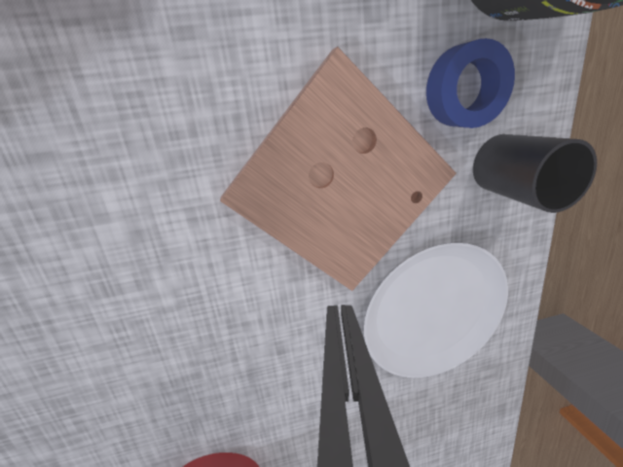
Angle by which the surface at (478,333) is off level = 32 deg
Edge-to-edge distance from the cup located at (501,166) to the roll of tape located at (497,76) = 0.02 meters
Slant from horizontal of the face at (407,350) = 0 deg
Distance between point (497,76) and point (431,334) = 0.22 meters
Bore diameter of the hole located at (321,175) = 0.02 meters
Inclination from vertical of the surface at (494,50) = 90 deg
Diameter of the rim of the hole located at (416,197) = 0.01 meters
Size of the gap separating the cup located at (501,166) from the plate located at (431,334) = 0.04 meters
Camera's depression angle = 66 deg
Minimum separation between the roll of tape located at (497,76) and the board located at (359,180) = 0.02 meters
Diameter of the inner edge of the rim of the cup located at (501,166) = 0.04 meters
